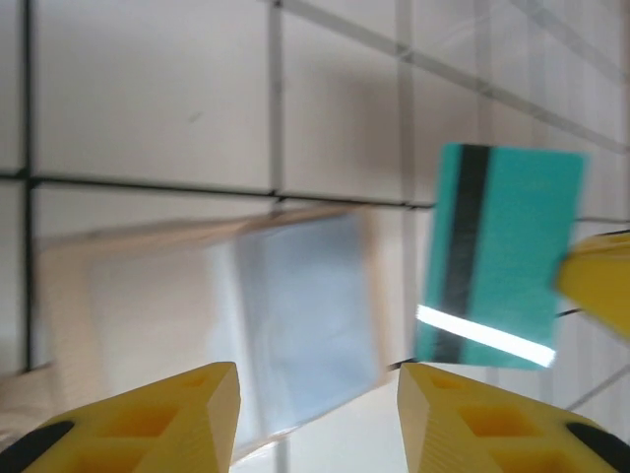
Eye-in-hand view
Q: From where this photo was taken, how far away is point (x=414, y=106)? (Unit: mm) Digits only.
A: 260
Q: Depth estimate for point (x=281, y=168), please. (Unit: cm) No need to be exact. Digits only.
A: 19
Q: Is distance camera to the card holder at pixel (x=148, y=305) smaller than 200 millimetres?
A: Yes.
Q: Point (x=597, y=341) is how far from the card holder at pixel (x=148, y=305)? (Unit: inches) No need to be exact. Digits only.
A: 20
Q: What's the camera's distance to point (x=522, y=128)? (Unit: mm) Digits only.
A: 356
